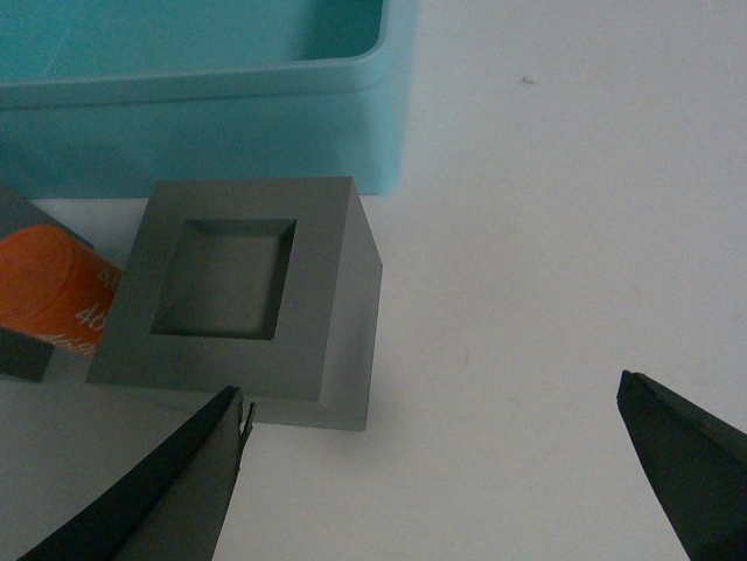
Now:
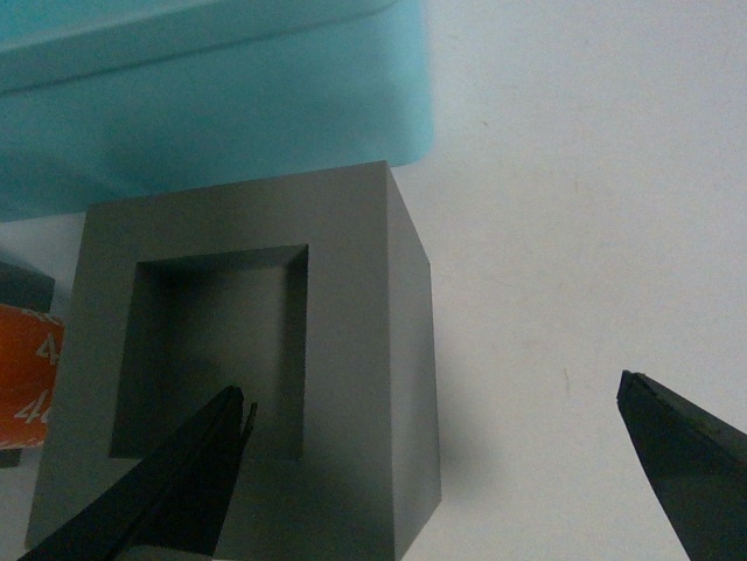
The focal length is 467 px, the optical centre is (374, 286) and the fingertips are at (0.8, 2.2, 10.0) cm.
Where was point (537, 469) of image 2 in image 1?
[435, 418]
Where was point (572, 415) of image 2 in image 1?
[467, 381]
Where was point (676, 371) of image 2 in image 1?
[545, 361]
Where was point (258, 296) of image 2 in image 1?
[259, 252]
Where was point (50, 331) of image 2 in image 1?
[106, 265]
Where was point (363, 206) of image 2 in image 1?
[332, 201]
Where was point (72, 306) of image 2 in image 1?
[136, 241]
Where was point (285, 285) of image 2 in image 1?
[277, 248]
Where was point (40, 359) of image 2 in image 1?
[98, 281]
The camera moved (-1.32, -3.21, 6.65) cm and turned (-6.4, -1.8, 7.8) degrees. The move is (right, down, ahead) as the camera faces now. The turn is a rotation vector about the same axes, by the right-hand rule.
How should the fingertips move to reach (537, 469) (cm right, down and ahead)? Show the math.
Same point in image 1: (435, 418)
Lens distortion: small
Without the rotation = (435, 418) rotated by (6.4, 1.8, -7.8) degrees = (462, 354)
Parallax in y = 354 - 469 = -115 px
Pixels from centre = 354 - 286 = 68 px
Depth = (focal length × move down - pixels from centre × move ahead) / parallax = (467 × (-3.21) - 68 × 6.65) / (-115) = (-1499.07 - 452.2) / (-115) = -1951.27 / (-115) = 17.0 cm
Right of the camera = (x - centre x) × depth / focal length = (537 - 374) × 17.0 / 467 = 5.9 cm
Down from the camera = (y - centre y) × depth / focal length = (469 - 286) × 17.0 / 467 = 6.7 cm
Offset = (right, down, depth) - fingertips = (5.9, 6.7, 17.0) - (0.8, 2.2, 10.0) = (5.1, 4.5, 7.0) cm
If I closed now, would that point be between the fingertips? no
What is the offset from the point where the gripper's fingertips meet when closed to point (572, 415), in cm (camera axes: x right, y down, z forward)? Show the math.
Same point in image 1: (467, 381)
Lens distortion: small
Without the rotation = (467, 381) rotated by (6.4, 1.8, -7.8) degrees = (489, 314)
Parallax in y = 314 - 415 = -101 px
Pixels from centre = 314 - 286 = 28 px
Depth = (focal length × move down - pixels from centre × move ahead) / parallax = (467 × (-3.21) - 28 × 6.65) / (-101) = (-1499.07 - 186.2) / (-101) = -1685.27 / (-101) = 16.7 cm
Right of the camera = (x - centre x) × depth / focal length = (572 - 374) × 16.7 / 467 = 7.1 cm
Down from the camera = (y - centre y) × depth / focal length = (415 - 286) × 16.7 / 467 = 4.6 cm
Offset = (right, down, depth) - fingertips = (7.1, 4.6, 16.7) - (0.8, 2.2, 10.0) = (6.3, 2.4, 6.7) cm
If I closed now, would that point be between the fingertips? no
